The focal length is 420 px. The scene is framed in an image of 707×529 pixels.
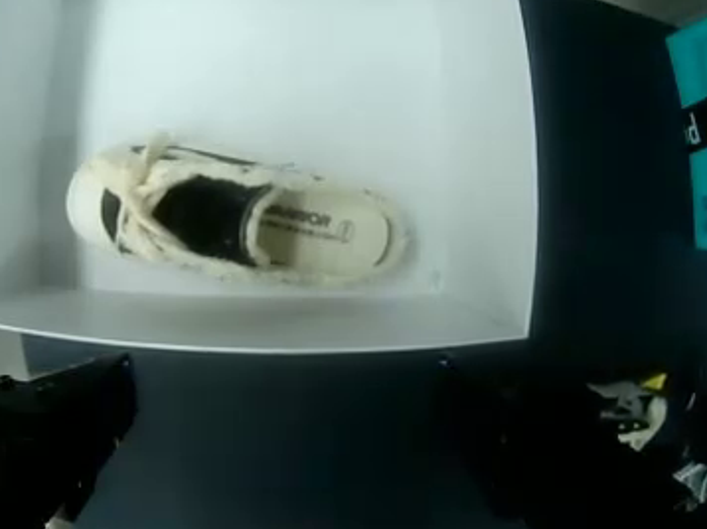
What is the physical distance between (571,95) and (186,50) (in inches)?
15.15

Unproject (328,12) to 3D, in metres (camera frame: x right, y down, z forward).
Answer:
(-0.015, -0.222, 0.323)

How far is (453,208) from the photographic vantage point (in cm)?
34.1

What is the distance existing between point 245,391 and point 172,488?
0.143 meters

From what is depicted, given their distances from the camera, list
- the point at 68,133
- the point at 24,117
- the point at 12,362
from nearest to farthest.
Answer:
the point at 24,117, the point at 68,133, the point at 12,362

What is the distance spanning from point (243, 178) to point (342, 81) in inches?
5.63

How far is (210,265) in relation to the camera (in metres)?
0.242

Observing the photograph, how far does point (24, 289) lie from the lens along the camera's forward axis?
0.904ft

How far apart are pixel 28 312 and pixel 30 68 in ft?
0.710

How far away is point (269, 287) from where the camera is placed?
0.345m

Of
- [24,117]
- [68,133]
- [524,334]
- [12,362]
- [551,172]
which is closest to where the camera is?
[524,334]

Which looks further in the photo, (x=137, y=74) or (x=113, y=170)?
(x=137, y=74)

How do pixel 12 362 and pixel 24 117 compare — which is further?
pixel 12 362

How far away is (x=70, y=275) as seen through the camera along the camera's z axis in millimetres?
312

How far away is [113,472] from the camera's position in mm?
341

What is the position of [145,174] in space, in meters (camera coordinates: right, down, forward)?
(-0.135, -0.057, 0.244)

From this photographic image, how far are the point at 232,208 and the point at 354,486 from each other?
0.301m

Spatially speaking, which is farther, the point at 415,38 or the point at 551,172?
the point at 551,172

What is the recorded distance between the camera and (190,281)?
332mm

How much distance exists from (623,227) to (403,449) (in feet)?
1.083

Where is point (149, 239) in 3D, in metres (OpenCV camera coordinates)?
(-0.132, -0.014, 0.248)

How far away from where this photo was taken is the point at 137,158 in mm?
246

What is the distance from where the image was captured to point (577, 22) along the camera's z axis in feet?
1.203
